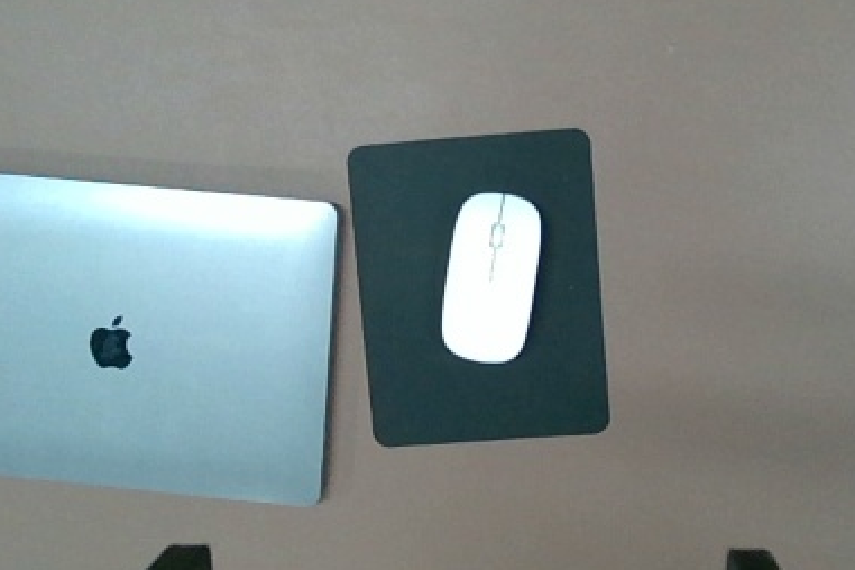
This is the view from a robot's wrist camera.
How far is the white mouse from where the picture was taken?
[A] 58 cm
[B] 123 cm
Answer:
A
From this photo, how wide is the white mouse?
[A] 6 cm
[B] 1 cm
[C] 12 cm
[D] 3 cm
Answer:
A
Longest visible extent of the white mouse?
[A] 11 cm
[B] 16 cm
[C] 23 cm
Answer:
A
